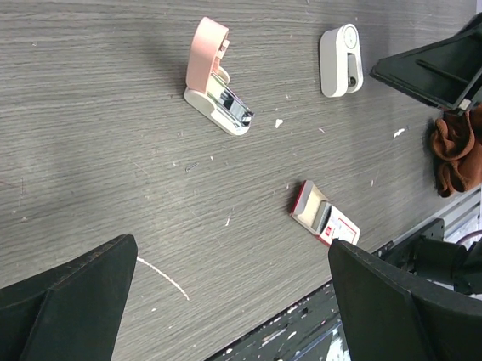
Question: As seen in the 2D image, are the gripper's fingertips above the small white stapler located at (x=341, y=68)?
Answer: no

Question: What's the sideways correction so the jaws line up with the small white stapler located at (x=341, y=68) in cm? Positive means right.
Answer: 10.4

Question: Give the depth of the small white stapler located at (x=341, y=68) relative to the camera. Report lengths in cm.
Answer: 32.5

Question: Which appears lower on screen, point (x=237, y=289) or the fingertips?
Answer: point (x=237, y=289)

